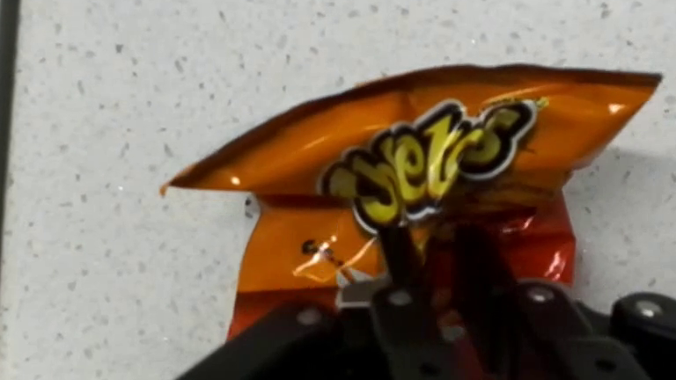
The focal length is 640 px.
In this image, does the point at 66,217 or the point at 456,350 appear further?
the point at 66,217

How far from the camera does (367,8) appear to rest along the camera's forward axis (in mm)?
199

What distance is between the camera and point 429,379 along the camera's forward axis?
0.093 metres

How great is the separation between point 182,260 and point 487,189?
4.60 inches

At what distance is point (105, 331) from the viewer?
22.8 centimetres

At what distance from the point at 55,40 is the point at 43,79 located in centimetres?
1.4

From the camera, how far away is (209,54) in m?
0.208

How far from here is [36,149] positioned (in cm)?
22.2

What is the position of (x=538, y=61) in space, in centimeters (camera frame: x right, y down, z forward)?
(6.0, -3.8, 19.4)

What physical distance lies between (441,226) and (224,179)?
0.171ft

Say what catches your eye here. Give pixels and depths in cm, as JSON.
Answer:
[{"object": "orange packet", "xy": [279, 242], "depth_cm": 16.3}]

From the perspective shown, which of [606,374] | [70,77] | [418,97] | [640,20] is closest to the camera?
[606,374]

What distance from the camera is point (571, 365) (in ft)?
0.320

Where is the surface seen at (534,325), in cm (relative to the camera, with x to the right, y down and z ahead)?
(3.4, 2.4, 11.3)

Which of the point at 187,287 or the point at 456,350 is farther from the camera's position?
the point at 187,287

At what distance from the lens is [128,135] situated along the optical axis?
21.6 centimetres

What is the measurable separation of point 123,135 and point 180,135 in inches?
0.81

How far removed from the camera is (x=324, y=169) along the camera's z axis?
14.6 cm
